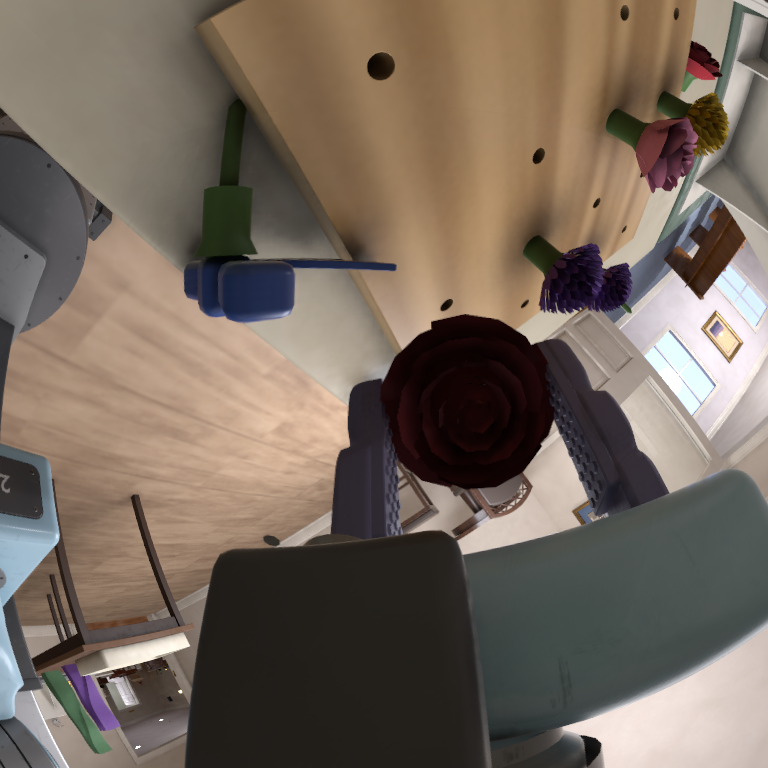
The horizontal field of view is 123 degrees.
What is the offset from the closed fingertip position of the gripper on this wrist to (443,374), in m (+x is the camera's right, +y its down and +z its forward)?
(0.014, -0.006, -0.023)

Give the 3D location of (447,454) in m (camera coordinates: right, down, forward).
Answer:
(0.018, 0.020, 0.098)

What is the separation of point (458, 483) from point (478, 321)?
5.0cm

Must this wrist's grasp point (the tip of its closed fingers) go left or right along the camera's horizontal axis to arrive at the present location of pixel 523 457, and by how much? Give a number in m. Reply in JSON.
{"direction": "right", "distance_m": 0.038}

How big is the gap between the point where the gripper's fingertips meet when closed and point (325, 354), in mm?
140

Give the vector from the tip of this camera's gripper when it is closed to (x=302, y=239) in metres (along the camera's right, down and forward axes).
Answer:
(-0.042, -0.075, 0.044)

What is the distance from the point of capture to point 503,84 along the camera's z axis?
98 mm

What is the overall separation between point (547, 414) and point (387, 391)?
1.94 inches

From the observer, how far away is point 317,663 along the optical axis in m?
0.026

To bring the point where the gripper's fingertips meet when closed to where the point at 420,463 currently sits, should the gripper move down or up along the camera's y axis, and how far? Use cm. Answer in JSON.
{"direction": "down", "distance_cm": 2.1}

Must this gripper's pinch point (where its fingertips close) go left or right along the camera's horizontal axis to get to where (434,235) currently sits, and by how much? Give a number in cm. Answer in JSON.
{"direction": "right", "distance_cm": 2.1}

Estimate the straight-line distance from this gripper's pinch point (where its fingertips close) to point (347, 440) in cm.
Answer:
255.9

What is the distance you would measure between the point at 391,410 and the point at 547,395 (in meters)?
0.048

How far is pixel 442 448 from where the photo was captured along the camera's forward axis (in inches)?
3.89

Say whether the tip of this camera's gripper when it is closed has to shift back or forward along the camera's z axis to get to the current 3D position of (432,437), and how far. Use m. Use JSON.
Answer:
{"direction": "back", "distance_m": 0.021}

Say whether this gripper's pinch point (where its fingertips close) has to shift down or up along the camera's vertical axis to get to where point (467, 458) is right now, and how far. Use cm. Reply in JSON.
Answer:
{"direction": "down", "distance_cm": 1.8}

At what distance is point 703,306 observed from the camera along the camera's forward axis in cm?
494.9

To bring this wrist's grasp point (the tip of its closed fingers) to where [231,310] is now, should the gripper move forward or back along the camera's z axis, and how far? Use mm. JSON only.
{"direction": "back", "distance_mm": 30}

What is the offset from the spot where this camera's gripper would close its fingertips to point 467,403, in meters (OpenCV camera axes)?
(0.020, 0.002, -0.028)

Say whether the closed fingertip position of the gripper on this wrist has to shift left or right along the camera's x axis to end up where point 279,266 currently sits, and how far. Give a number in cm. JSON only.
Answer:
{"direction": "left", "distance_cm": 3.1}
